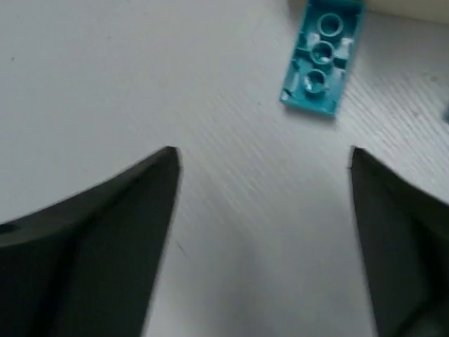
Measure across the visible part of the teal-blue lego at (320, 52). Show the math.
Actual size ≈ 3.1 cm
Endpoints: (295, 45), (350, 60)
Size in pixels = √((350 − 295)² + (60 − 45)²) = 57 px
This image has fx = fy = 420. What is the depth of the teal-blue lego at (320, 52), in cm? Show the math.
Distance = focal length × actual size ÷ size in pixels = 420 × 3.1 ÷ 57 = 22.8 cm
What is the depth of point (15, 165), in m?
0.268
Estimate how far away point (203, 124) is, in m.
0.251
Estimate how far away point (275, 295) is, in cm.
23.3
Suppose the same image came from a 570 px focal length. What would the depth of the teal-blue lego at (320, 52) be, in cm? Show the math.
Distance = focal length × actual size ÷ size in pixels = 570 × 3.1 ÷ 57 = 31.0 cm
